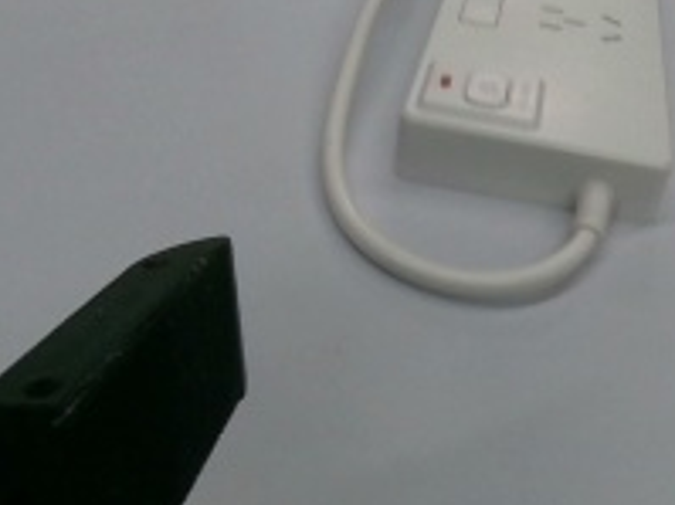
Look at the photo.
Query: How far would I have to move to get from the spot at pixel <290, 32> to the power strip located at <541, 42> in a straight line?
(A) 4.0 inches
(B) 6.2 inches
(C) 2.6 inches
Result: A
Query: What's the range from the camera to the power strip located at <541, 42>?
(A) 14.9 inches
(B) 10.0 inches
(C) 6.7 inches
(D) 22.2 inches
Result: B
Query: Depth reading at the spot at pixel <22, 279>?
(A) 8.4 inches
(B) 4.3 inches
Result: A
